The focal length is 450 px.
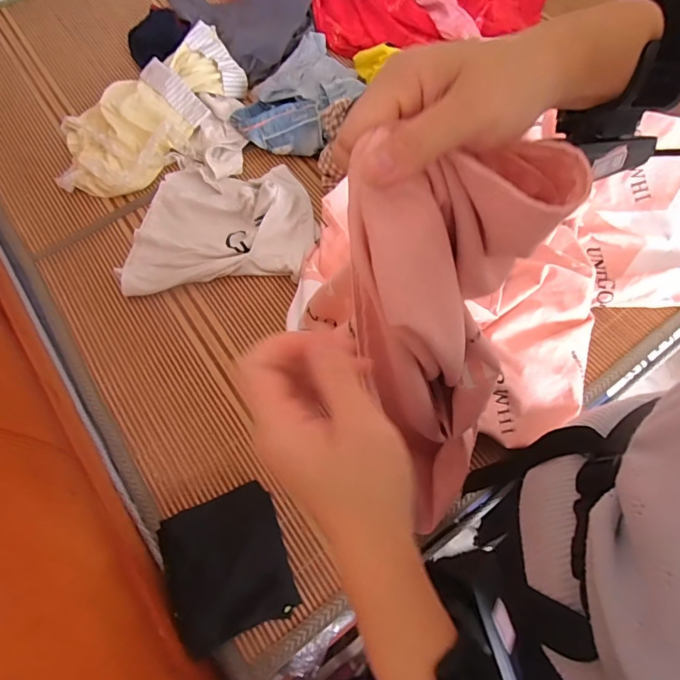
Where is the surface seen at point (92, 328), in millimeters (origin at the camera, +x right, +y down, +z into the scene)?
(-472, -21, 861)

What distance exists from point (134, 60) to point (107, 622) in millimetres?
1351

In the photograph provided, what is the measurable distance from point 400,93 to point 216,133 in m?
0.98

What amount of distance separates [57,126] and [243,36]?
0.54 m

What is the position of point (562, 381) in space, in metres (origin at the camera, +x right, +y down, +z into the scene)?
(0.357, 0.067, 0.725)

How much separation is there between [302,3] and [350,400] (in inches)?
56.98

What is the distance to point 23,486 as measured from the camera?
48.1 cm

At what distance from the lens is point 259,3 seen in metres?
1.27

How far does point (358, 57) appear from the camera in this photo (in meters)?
1.16

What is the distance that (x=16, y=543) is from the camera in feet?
1.39

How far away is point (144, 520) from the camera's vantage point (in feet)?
2.29

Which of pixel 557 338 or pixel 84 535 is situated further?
pixel 557 338

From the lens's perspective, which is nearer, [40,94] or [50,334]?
[50,334]

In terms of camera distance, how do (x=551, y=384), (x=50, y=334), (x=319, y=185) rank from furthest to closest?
1. (x=319, y=185)
2. (x=50, y=334)
3. (x=551, y=384)

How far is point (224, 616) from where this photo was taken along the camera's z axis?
607mm

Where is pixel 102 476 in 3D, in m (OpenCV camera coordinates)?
(-0.372, 0.215, 0.709)

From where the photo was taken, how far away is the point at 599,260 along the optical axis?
907 millimetres

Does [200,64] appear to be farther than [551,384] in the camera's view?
Yes

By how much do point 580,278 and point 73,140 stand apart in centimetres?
113.9

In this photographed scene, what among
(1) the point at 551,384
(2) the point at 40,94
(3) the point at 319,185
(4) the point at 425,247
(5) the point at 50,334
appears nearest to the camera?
(4) the point at 425,247

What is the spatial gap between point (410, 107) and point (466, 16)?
3.940 ft

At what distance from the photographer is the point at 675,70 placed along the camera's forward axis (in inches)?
8.86

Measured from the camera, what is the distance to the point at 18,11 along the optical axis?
1.33 meters
